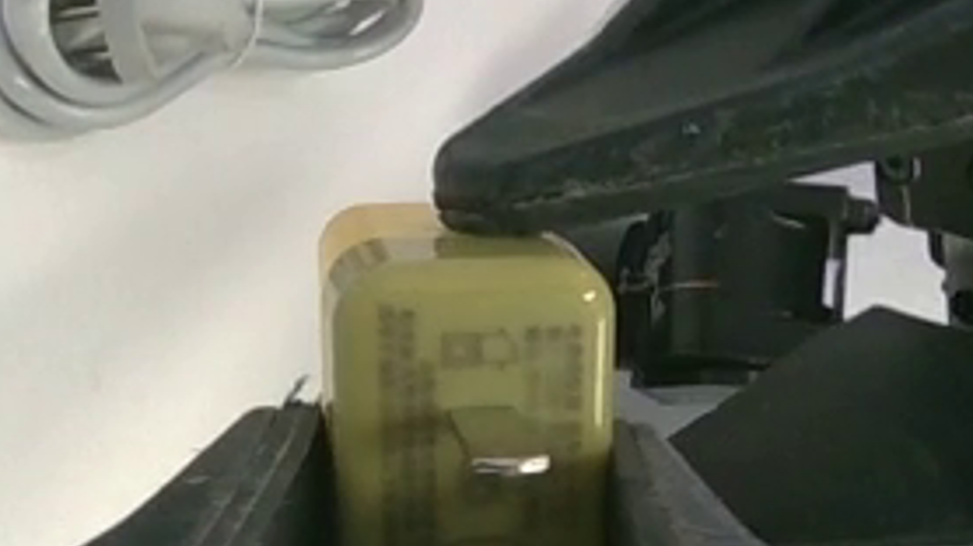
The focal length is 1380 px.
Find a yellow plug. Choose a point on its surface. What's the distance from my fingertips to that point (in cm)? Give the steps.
Where the fingertips would meet: at (466, 435), depth ≈ 15.0 cm
Yellow plug: at (467, 344), depth ≈ 12.5 cm
Ahead = object depth - fingertip depth = 12.5 - 15.0 = -2.5 cm
Right of the fingertips ≈ 0.1 cm
Down from the fingertips ≈ -1.1 cm
Straight-line distance = sqrt(ahead^2 + right^2 + down^2) = sqrt((-2.5)^2 + 0.1^2 + (-1.1)^2) = 2.7 cm
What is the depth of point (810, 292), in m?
0.48
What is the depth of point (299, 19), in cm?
39.5
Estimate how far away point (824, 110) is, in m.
0.13
